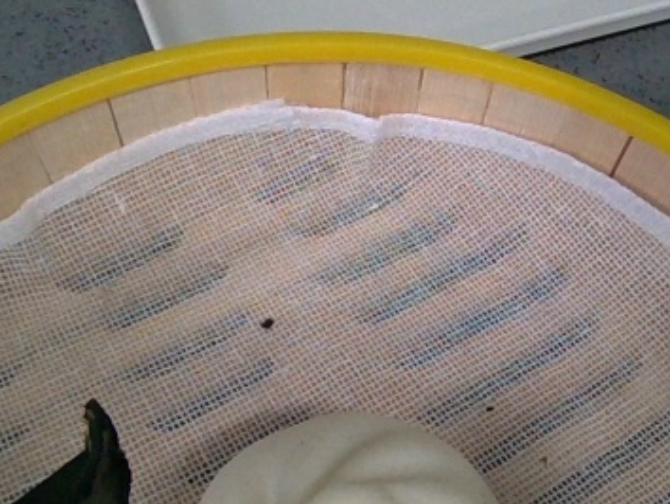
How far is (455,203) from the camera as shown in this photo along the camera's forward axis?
0.599ft

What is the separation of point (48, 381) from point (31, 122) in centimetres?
5.3

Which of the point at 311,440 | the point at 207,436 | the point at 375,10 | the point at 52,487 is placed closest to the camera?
the point at 52,487

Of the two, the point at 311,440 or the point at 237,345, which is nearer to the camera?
the point at 311,440

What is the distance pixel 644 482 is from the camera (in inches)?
5.84

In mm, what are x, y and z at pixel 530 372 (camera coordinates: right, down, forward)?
(43, 26, 163)

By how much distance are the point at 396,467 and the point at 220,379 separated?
0.052m

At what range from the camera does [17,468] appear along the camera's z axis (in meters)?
0.147

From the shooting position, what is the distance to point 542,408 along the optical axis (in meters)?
0.158

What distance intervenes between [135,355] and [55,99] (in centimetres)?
5.4

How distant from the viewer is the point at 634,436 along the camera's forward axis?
15.4 cm

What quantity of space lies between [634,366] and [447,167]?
0.063 metres

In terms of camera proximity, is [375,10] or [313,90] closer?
[313,90]

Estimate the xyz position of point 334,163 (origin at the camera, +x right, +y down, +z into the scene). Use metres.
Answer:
(0.000, -0.021, 0.184)

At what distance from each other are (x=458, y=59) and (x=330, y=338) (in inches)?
2.64

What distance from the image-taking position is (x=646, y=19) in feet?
0.883

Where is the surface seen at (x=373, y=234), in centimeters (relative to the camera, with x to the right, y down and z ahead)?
(0.9, -0.4, 18.2)

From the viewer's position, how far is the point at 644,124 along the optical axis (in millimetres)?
158

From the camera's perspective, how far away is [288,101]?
0.176m

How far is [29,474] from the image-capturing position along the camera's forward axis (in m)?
0.146

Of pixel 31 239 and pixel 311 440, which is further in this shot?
pixel 31 239

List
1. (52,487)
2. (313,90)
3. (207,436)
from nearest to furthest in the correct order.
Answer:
(52,487) → (207,436) → (313,90)

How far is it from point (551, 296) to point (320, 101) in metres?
0.070
